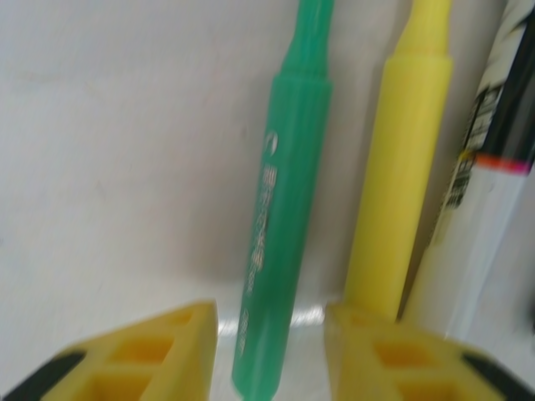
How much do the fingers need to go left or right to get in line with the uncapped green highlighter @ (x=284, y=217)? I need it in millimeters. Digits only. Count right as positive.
+3
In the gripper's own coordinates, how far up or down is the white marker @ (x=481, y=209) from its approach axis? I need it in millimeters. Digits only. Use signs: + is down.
-36
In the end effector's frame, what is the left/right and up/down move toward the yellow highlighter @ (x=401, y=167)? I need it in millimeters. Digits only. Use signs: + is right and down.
+30, -45
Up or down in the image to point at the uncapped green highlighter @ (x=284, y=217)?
up
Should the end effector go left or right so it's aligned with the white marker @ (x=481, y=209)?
right
